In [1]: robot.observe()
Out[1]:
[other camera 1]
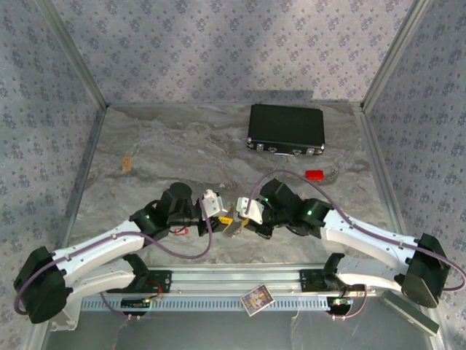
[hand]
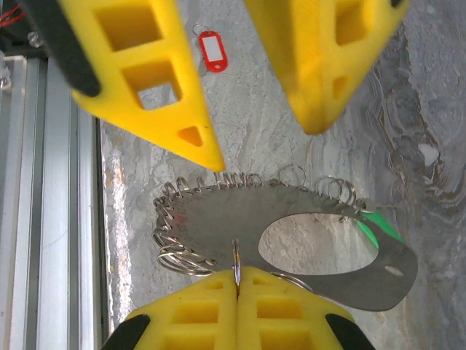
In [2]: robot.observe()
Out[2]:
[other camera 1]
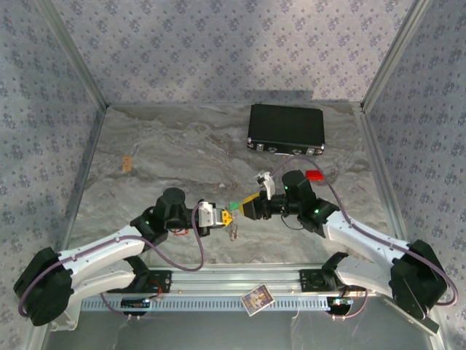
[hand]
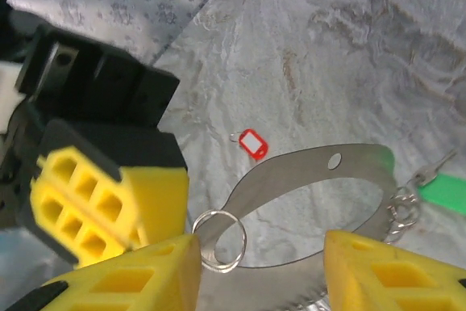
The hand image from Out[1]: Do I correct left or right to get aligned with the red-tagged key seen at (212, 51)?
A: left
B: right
A
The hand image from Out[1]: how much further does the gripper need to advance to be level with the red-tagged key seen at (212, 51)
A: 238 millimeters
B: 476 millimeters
A
